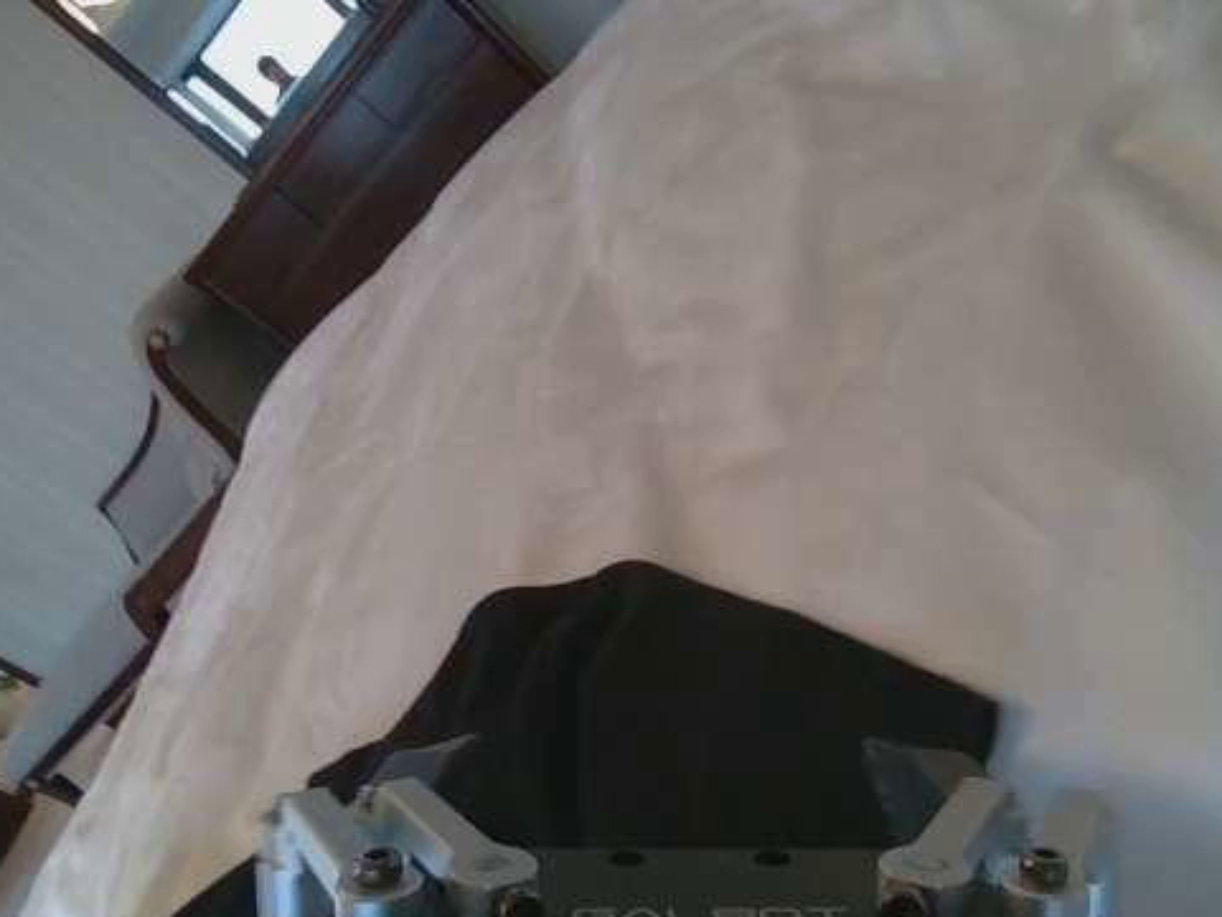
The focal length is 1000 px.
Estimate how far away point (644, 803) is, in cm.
27.9
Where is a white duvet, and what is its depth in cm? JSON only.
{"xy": [956, 288], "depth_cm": 32.1}
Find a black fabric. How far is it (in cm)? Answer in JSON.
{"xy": [641, 707], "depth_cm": 30.5}
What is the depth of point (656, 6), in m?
1.02
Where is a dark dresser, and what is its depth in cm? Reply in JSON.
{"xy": [430, 77], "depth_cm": 269.0}
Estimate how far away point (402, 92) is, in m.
2.70
